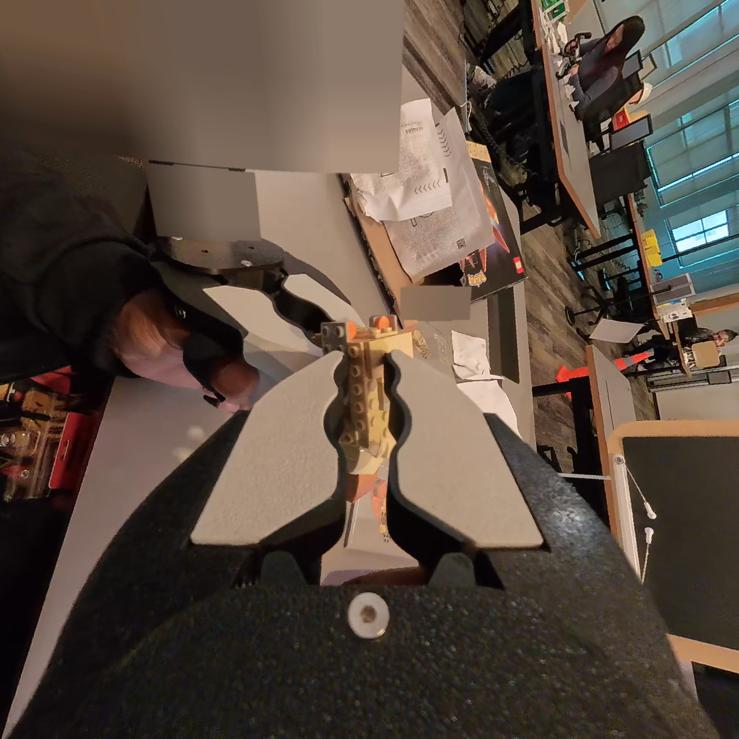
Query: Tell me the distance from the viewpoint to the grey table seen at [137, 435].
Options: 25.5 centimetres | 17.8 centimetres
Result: 25.5 centimetres
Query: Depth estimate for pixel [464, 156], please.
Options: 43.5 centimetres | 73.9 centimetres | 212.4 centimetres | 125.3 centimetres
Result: 43.5 centimetres
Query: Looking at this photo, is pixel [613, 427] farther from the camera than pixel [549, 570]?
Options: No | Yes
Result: Yes
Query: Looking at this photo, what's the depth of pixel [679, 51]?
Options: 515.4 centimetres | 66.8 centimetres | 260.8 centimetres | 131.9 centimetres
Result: 515.4 centimetres
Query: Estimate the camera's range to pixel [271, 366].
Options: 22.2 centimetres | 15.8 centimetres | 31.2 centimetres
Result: 15.8 centimetres
